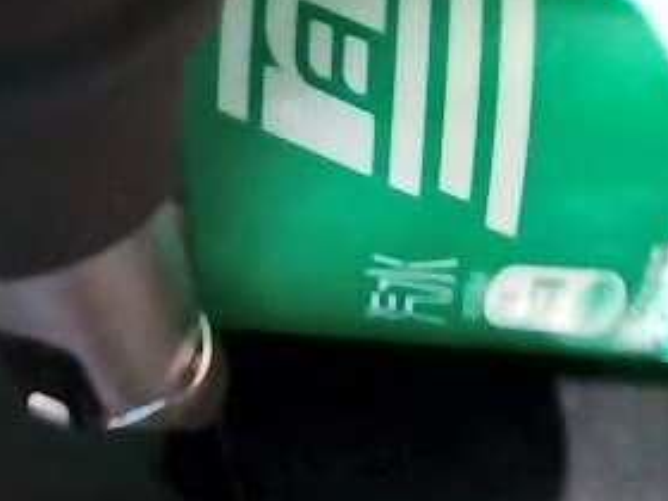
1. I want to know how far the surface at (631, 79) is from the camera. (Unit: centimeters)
9 centimetres
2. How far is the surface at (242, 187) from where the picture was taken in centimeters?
9 centimetres
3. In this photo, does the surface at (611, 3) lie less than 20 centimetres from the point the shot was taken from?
yes
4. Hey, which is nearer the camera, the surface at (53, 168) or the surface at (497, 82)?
the surface at (53, 168)
